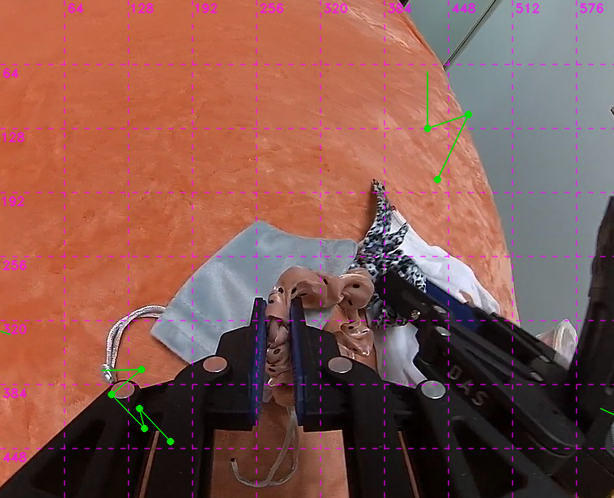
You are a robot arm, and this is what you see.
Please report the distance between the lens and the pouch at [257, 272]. 16.3 cm.
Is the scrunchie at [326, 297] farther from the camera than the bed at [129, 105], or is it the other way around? The bed is the farther one.
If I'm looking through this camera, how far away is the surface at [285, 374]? It's 11.1 cm away.
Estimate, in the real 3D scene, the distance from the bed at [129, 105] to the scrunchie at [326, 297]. Straight line: 18.7 cm.
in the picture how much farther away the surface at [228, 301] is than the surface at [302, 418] Approximately 7.8 cm.
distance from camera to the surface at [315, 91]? About 26.9 cm from the camera.
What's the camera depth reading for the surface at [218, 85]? About 21.7 cm from the camera.
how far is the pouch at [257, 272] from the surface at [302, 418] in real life 10.3 cm or so.
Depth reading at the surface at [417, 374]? Roughly 17.1 cm.
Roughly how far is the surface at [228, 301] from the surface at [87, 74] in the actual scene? It's about 21.1 cm.
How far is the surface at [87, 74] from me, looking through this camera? It's roughly 16.2 cm from the lens.
